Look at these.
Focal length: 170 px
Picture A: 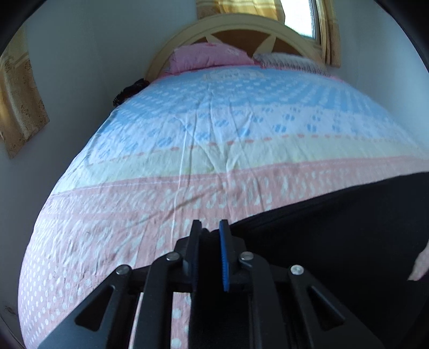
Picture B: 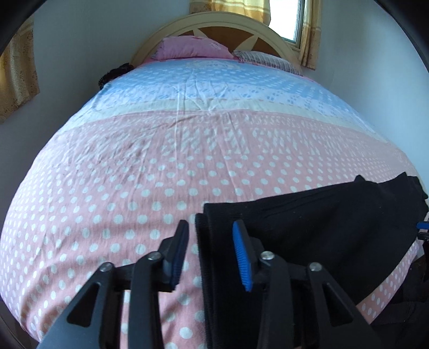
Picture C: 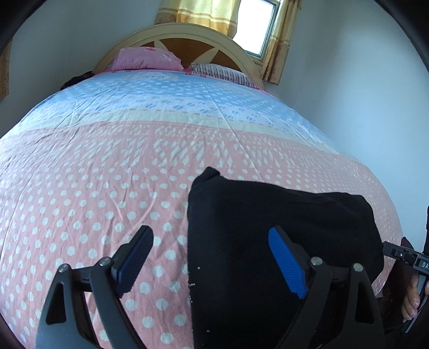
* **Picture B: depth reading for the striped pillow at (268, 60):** 1095 mm
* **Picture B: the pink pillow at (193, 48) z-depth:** 921 mm
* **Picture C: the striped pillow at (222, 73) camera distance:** 1206 mm
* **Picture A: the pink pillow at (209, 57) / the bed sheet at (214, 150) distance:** 1018 mm
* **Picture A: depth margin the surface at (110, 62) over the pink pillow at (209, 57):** 234 mm
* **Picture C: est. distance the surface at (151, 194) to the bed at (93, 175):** 87 mm
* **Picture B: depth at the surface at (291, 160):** 217 mm
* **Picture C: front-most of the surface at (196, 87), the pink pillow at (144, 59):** The surface at (196, 87)
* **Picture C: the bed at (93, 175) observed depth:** 175 mm
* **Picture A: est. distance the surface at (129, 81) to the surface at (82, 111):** 582 mm
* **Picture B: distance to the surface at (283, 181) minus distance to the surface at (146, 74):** -381 mm
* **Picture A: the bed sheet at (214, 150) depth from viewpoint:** 247 mm
